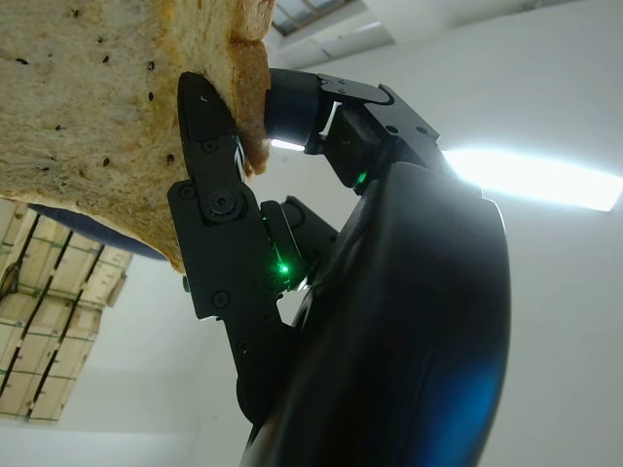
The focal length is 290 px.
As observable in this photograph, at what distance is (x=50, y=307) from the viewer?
2.897 metres

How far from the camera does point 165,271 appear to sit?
3.789 m

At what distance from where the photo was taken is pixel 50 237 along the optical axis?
9.438 feet

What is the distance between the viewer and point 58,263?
2952mm

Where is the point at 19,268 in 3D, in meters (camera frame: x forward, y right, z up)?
(2.823, -2.773, -0.370)

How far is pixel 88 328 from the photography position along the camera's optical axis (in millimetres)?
2935

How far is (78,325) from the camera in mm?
2897

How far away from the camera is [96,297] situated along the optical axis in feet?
10.383

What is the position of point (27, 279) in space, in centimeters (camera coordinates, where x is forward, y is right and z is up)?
(288.3, -274.9, -49.4)

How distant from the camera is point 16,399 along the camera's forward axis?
110.55 inches

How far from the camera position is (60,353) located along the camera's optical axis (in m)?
2.830

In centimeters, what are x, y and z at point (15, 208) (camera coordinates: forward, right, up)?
(241.4, -241.4, 18.1)
